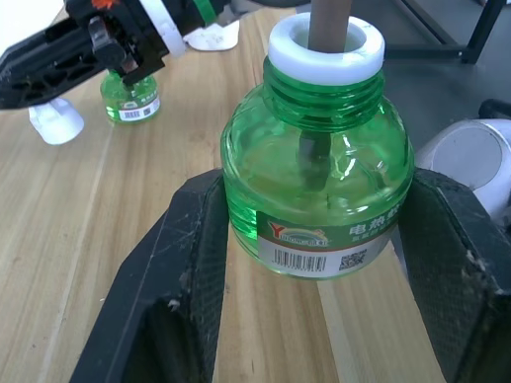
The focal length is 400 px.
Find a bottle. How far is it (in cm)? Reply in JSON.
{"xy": [316, 177], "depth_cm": 7.6}
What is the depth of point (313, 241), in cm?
8.0
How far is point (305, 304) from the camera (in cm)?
20.2
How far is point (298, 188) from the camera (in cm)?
7.7
